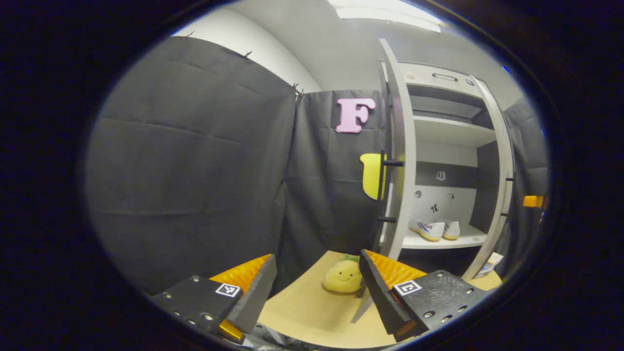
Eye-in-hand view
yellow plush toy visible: yes
